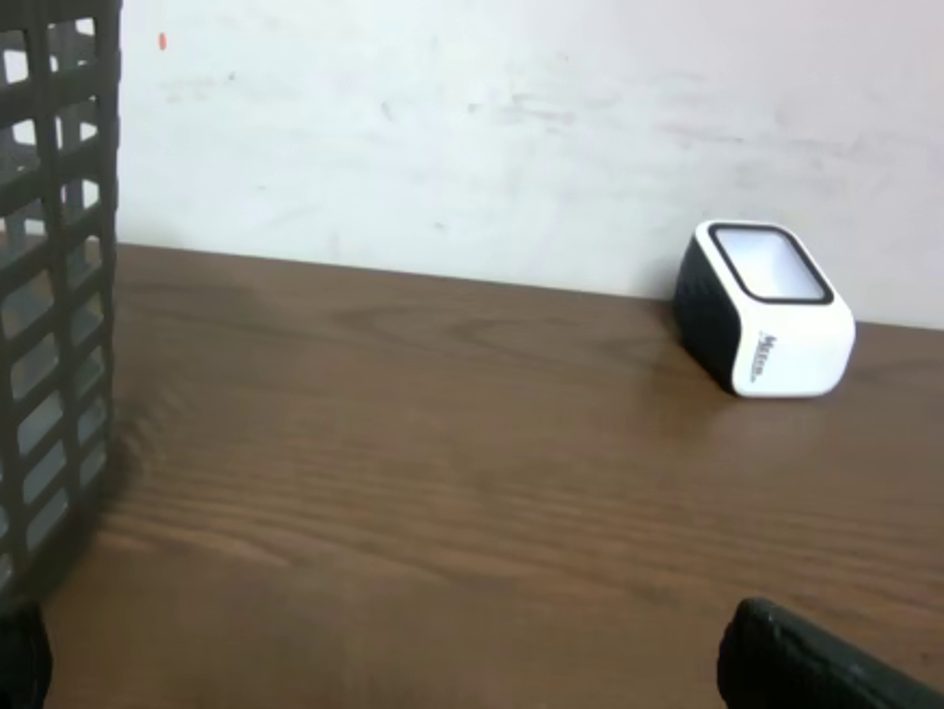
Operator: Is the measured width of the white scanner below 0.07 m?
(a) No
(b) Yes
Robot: (a) No
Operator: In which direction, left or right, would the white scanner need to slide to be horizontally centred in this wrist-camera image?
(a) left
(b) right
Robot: (a) left
